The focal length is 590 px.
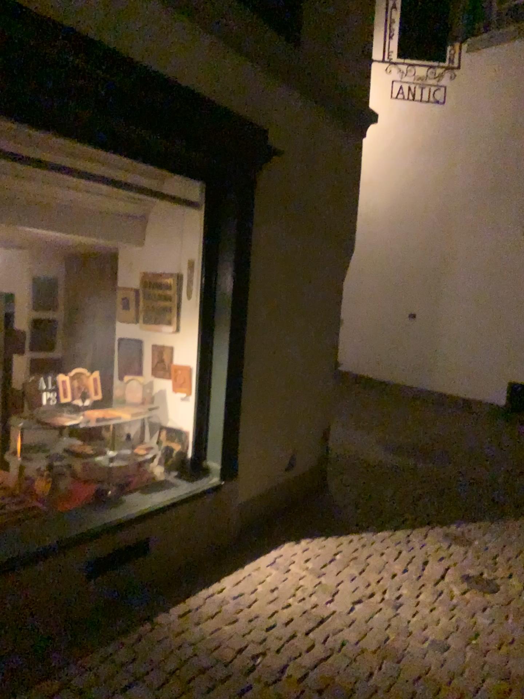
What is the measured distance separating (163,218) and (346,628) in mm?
2475

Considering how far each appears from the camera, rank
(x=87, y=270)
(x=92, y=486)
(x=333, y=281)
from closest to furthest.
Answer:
(x=92, y=486) → (x=333, y=281) → (x=87, y=270)

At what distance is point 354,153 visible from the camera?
4.55m

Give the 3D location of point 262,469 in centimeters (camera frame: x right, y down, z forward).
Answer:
(1, 85, 391)

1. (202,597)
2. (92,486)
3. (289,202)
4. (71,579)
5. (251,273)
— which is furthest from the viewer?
(289,202)

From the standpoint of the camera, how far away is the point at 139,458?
11.5 feet

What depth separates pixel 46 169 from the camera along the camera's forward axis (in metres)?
2.69

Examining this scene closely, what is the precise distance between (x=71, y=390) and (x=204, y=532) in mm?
1117

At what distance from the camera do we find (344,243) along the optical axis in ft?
14.6

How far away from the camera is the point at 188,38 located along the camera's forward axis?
288 cm

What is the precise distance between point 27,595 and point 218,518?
1.30m

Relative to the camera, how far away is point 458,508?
4.32 m

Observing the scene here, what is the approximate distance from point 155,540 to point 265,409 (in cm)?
117

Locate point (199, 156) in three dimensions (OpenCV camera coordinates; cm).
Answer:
(-33, -99, 311)

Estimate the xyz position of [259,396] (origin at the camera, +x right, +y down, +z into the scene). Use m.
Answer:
(-0.01, 0.35, 3.78)

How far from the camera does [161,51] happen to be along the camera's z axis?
2.76 metres

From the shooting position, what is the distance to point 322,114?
4109 millimetres

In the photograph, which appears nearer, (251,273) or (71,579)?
(71,579)

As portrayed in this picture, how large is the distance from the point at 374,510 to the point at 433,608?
1.25 m

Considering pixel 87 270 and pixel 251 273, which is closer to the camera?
pixel 251 273

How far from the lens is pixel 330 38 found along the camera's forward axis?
13.1ft

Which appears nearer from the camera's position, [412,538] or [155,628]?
[155,628]

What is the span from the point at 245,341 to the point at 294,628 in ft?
5.33
